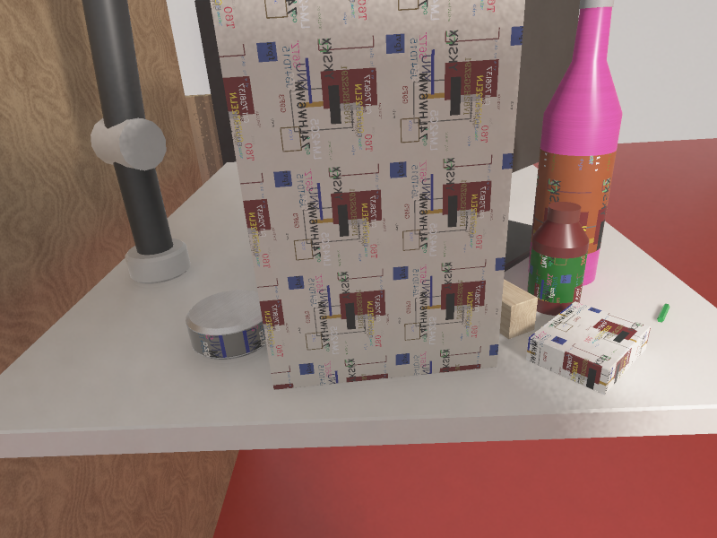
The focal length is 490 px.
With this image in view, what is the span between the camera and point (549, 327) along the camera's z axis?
1.463ft

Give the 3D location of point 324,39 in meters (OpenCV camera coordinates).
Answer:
(-0.021, -0.146, 0.315)

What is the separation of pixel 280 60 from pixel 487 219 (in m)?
0.187

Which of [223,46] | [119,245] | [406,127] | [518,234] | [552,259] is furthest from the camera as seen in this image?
[119,245]

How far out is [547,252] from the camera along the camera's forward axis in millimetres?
488

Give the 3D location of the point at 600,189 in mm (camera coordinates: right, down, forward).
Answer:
(253, -83, 517)

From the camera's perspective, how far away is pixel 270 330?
40.2 centimetres

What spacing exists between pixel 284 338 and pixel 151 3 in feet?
3.105

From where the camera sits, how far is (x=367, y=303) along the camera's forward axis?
400mm

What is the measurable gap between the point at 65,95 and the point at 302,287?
57.6 centimetres

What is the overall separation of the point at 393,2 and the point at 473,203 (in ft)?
0.487

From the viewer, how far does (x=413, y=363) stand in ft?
1.408

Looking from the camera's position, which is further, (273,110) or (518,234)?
(518,234)

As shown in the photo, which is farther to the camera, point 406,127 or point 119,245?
point 119,245

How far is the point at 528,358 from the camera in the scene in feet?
1.453

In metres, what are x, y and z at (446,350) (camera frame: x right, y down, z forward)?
(0.076, 0.070, 0.426)

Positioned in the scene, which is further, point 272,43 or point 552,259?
point 552,259

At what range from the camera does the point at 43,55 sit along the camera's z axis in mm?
677

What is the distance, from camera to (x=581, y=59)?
0.486 metres

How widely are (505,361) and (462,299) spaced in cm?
8.5

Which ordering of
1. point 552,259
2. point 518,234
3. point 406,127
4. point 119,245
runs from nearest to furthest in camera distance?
1. point 406,127
2. point 552,259
3. point 518,234
4. point 119,245

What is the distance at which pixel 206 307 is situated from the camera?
1.633 feet

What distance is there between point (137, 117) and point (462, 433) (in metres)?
0.491
